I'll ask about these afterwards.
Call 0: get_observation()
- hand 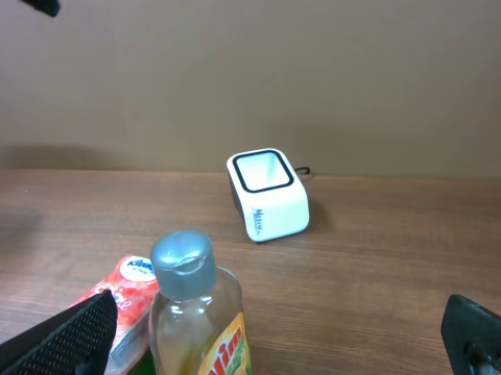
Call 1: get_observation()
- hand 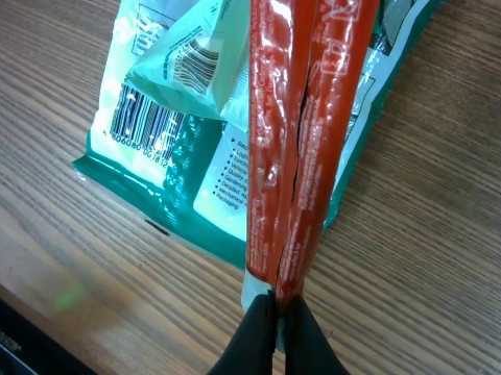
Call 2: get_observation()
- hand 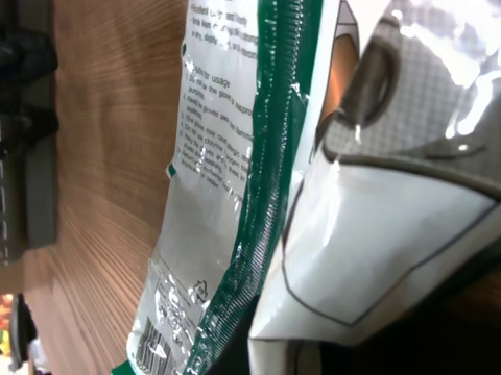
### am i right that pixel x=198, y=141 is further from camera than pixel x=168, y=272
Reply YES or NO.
NO

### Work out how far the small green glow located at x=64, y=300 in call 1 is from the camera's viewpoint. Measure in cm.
Roughly 29.0 cm

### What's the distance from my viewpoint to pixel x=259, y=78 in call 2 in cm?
Roughly 10.6 cm

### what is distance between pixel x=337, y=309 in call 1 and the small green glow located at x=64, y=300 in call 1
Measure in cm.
Roughly 23.1 cm

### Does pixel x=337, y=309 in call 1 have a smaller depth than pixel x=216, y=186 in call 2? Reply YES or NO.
NO

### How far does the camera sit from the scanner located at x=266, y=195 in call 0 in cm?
Roughly 44.5 cm

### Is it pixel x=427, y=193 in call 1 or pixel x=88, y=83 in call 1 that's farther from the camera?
Pixel x=88, y=83 in call 1

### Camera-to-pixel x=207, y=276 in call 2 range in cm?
Roughly 13.5 cm

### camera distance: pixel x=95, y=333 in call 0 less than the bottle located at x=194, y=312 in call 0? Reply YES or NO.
YES

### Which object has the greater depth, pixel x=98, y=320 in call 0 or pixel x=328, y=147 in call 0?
Pixel x=328, y=147 in call 0

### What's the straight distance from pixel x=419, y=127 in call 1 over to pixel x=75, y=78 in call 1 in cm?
Roughly 19.3 cm

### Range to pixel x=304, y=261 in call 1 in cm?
Roughly 7.7 cm

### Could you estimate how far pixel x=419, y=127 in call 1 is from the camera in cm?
Roughly 13.3 cm

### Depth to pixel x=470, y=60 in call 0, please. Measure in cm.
Roughly 47.5 cm

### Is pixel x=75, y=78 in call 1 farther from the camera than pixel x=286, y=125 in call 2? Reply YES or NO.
YES

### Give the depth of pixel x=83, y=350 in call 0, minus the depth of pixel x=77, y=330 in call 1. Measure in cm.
-21.3 cm

